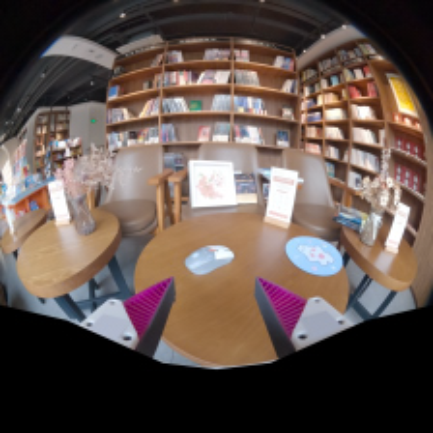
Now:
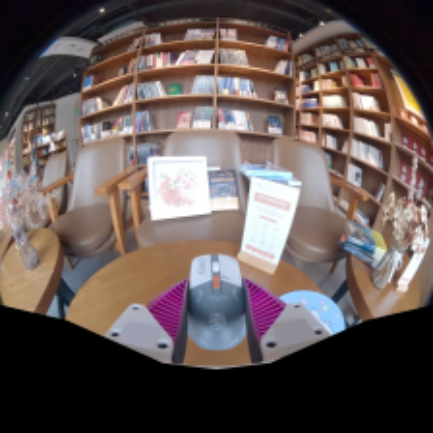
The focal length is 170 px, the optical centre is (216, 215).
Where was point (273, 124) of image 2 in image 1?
[281, 138]
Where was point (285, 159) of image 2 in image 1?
[291, 165]
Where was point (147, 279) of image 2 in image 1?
[207, 229]
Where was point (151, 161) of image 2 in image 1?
[192, 163]
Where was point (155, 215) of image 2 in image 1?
[195, 204]
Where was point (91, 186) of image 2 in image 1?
[130, 183]
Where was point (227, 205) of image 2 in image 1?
[248, 200]
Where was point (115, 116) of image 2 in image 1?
[140, 127]
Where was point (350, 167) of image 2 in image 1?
[351, 174]
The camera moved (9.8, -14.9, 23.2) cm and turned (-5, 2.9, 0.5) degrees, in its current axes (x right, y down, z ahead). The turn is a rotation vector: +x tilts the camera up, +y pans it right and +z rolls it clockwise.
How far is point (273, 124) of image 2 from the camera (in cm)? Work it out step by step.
In image 1: (281, 138)
Lens distortion: too large to triangulate
Depth ~ 162.2 cm
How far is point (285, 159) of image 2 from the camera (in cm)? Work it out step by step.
In image 1: (291, 165)
Lens distortion: too large to triangulate
Depth ~ 90.9 cm
